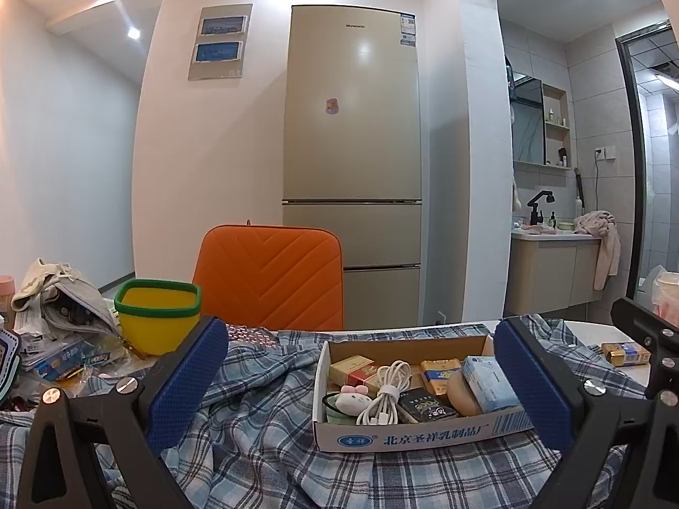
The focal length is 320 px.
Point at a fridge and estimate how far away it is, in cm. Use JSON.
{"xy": [352, 104], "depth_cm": 111.9}
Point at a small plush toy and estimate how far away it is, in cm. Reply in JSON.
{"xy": [352, 399], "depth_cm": 28.3}
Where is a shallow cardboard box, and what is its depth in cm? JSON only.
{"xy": [461, 430], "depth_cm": 24.3}
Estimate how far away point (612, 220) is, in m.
1.486
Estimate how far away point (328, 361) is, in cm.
39.8
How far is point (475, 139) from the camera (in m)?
1.297
